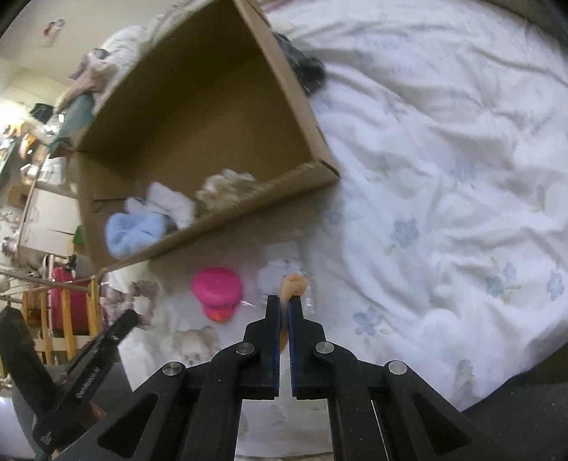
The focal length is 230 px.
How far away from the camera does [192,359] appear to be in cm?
21.7

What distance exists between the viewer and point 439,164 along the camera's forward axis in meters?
0.151

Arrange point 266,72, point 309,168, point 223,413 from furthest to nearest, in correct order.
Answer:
point 266,72 > point 309,168 > point 223,413

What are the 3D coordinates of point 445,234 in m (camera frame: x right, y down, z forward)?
(0.119, 0.001, 0.143)

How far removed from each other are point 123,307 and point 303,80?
1.050 feet

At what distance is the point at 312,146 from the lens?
0.368 feet

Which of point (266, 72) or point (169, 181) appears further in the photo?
point (169, 181)

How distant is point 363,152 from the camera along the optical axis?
191 mm

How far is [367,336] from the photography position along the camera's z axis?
15.0cm

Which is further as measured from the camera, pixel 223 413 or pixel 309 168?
pixel 309 168

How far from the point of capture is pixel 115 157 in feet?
0.911

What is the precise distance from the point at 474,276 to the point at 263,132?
22.8cm

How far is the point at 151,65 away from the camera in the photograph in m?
0.163

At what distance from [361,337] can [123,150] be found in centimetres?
39.1

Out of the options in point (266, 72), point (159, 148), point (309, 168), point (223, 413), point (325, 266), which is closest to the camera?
point (223, 413)

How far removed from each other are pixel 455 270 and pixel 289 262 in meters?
0.131

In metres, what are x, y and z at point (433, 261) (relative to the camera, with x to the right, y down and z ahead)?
(0.109, 0.021, 0.143)

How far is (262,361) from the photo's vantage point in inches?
2.80

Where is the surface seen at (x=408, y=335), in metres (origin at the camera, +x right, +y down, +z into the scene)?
(0.089, 0.073, 0.136)

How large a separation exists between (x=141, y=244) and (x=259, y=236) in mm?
135

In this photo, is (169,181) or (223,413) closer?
(223,413)

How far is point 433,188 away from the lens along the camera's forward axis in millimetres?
152

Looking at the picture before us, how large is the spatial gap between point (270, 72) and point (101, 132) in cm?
22.8
